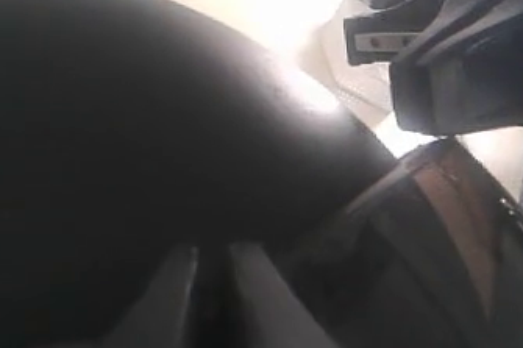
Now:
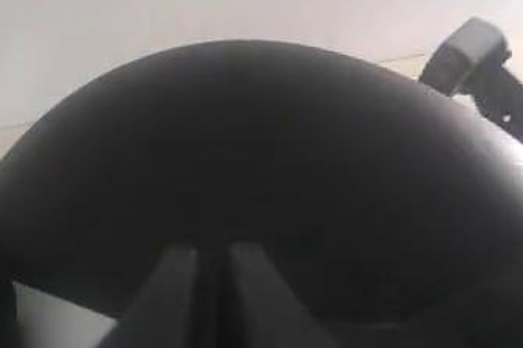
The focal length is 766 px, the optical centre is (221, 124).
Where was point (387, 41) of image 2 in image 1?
out of view
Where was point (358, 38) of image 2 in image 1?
out of view
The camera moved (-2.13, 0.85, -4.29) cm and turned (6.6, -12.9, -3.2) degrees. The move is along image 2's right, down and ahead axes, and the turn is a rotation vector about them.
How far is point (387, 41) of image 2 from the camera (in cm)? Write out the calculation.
Match in image 1: out of view, so can't triangulate
Estimated depth ≈ 112.2 cm
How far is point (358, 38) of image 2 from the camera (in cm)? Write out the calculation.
Match in image 1: out of view, so can't triangulate
Estimated depth ≈ 105.4 cm
